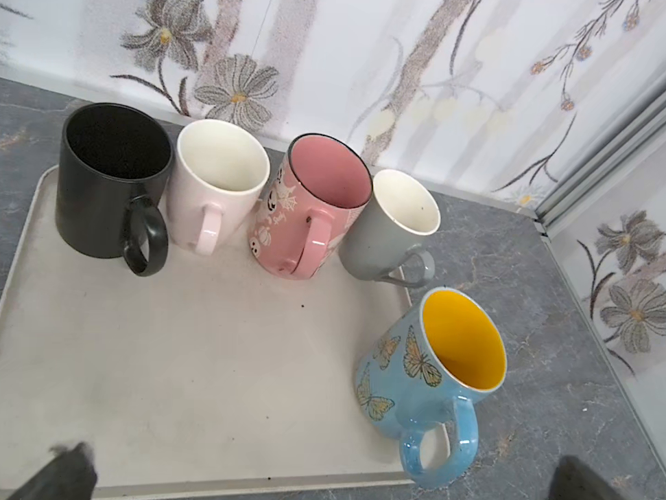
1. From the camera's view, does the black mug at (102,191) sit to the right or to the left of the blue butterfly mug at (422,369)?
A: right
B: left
B: left
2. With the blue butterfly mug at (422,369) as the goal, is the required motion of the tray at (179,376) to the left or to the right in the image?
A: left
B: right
B: right
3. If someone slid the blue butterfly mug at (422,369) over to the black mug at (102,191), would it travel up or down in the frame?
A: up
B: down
A: up
